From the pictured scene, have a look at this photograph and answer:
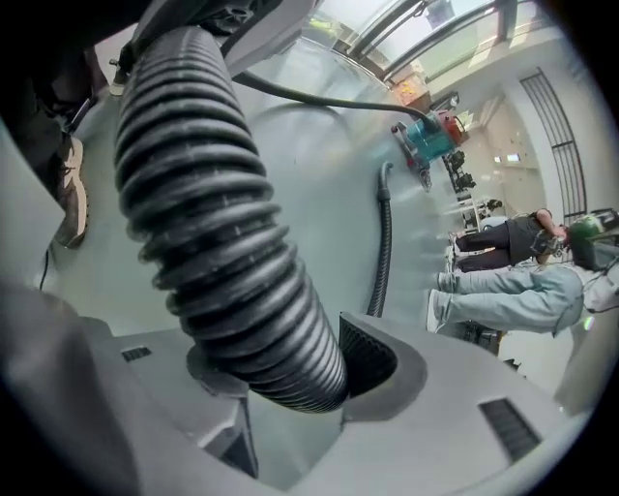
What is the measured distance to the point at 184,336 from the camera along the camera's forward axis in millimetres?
219

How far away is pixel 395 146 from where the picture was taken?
31.56 inches

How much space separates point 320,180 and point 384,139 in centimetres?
70.7

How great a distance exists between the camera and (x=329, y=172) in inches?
18.09

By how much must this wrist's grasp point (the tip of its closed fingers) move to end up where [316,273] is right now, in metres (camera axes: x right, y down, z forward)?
(0.032, 0.028, 0.277)

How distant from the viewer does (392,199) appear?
637 mm

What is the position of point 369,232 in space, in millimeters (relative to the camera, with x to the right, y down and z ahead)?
(230, -38, 513)

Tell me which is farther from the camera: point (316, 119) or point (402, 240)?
point (402, 240)

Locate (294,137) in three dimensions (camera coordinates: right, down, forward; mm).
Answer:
(-41, -345, 416)

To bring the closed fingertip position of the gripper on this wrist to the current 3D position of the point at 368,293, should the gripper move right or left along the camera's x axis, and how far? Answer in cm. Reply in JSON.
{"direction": "right", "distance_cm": 21.5}

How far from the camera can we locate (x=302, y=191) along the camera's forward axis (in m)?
0.398

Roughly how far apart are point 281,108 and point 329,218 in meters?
0.441

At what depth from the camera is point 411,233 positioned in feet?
2.264

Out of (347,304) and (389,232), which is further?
(389,232)

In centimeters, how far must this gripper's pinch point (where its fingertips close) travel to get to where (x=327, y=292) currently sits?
30.3

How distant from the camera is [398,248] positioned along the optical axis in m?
0.602

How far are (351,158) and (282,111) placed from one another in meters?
0.316

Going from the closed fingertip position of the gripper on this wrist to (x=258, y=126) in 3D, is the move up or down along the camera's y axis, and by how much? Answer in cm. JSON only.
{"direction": "up", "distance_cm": 40.4}

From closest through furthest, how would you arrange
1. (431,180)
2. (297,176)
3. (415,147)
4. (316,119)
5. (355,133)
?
(297,176)
(316,119)
(355,133)
(415,147)
(431,180)

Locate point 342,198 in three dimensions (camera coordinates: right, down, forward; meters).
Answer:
(0.119, -0.151, 0.471)

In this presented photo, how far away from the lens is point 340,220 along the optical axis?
0.452 meters

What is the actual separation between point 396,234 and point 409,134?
76.3 cm

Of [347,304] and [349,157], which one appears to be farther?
[349,157]

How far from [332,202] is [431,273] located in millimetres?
898

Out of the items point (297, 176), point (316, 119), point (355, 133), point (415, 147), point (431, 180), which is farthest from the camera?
point (431, 180)

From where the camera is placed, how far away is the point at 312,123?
467mm

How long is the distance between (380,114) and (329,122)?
74.8 centimetres
